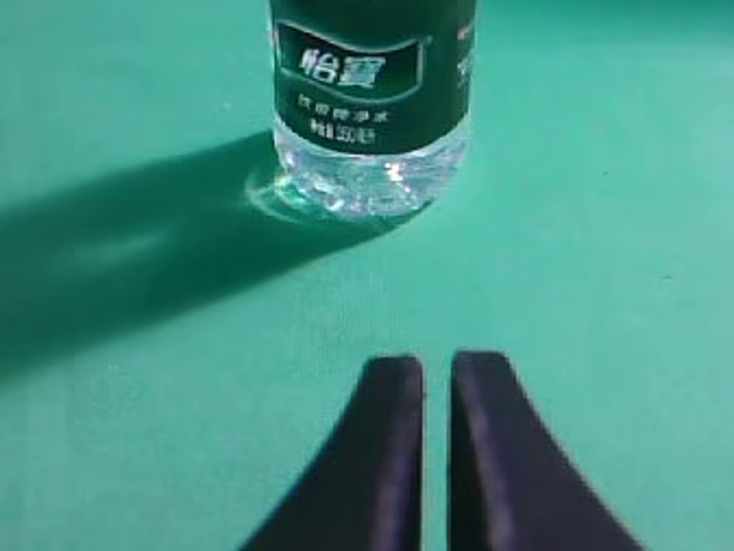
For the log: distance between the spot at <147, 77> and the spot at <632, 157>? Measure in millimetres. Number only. 174
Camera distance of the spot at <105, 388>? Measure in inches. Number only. 11.3
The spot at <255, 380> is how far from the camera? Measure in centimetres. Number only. 28.8
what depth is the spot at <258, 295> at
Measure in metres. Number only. 0.309
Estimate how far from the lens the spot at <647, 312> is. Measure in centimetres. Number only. 30.2
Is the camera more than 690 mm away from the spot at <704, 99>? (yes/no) no
